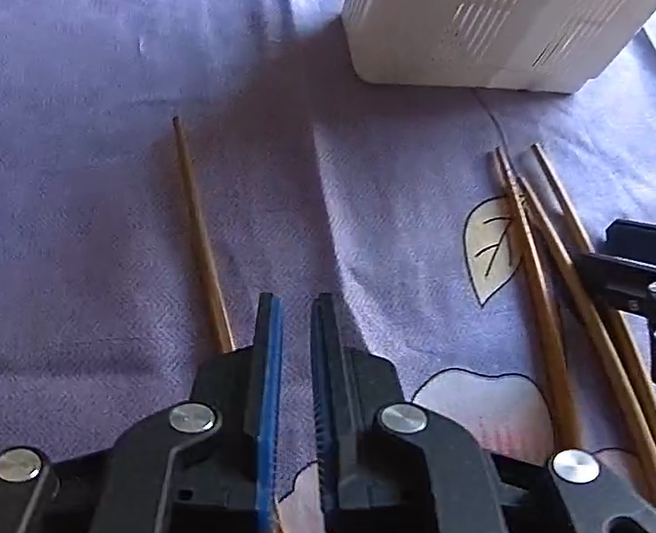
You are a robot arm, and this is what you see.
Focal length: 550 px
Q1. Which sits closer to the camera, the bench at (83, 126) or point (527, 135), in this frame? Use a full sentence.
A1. Between point (527, 135) and the bench at (83, 126), the nearer to the camera turns out to be the bench at (83, 126).

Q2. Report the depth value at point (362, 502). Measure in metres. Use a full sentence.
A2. From the viewpoint of this photo, point (362, 502) is 0.070 m away.

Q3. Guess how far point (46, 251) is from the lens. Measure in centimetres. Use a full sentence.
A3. The camera is separated from point (46, 251) by 17.8 cm.

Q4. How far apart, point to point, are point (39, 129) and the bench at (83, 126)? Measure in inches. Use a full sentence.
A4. A string stretched from point (39, 129) to the bench at (83, 126) would measure 0.7 in.

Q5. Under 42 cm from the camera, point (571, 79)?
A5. yes

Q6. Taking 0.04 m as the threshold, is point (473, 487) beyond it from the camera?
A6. yes

